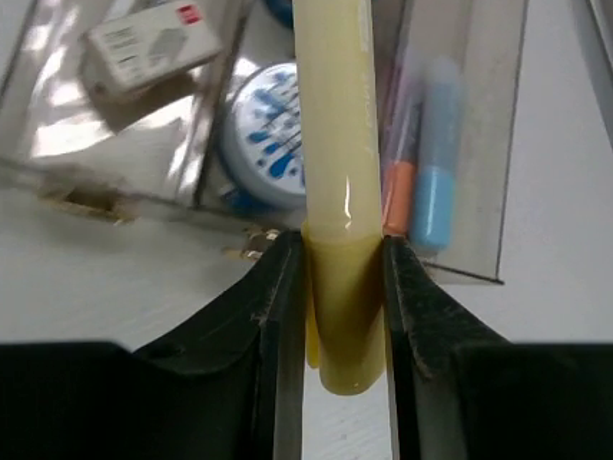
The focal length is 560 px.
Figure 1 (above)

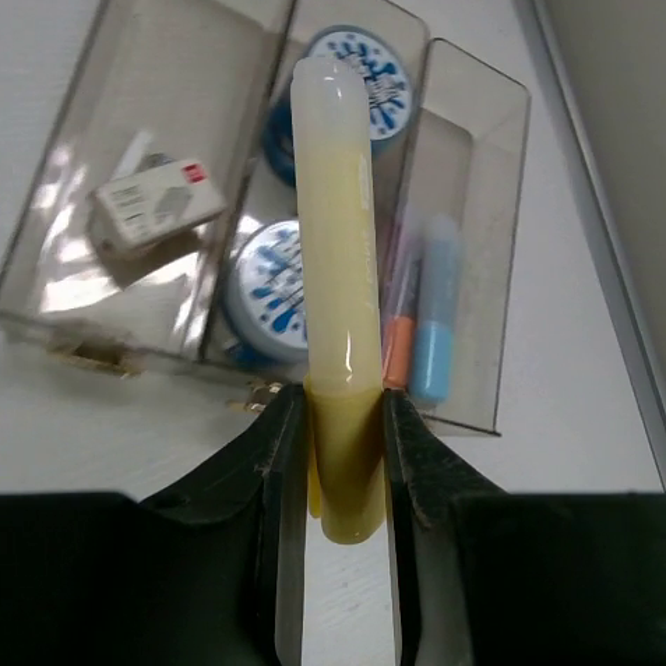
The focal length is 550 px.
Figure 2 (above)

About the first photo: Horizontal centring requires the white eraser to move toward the right.
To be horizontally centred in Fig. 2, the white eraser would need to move right.
